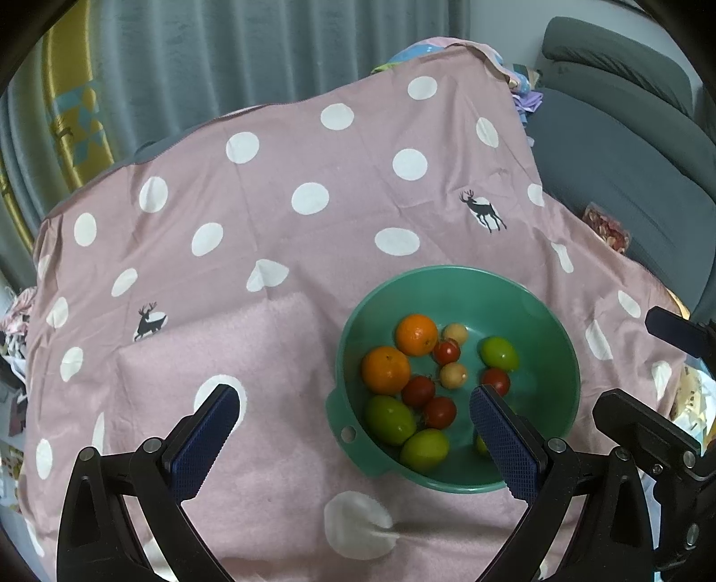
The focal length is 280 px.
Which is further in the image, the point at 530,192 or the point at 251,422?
the point at 530,192

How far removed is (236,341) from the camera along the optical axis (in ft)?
0.955

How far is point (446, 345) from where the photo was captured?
262mm

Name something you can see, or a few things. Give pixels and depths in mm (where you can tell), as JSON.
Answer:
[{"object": "pink cloth", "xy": [291, 251], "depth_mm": 406}, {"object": "green bowl", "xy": [528, 309], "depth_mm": 236}, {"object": "grey sofa", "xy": [627, 148]}]

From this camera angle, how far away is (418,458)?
0.613 ft

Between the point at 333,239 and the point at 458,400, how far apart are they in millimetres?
295

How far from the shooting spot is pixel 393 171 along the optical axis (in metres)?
0.481

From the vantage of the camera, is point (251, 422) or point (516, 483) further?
point (251, 422)

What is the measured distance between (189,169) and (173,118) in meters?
0.461

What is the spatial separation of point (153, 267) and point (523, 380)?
0.601 m

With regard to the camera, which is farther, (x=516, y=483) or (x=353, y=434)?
(x=353, y=434)

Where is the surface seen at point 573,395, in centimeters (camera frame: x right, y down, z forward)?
(17.5, 7.2, 16.3)

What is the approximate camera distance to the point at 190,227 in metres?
0.443

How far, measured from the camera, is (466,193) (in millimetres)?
467

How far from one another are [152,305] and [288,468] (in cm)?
33.7

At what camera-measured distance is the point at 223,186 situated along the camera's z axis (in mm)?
448

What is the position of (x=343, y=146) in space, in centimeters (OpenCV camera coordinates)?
(-2.3, -31.3, 47.7)

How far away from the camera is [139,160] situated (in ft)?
1.214
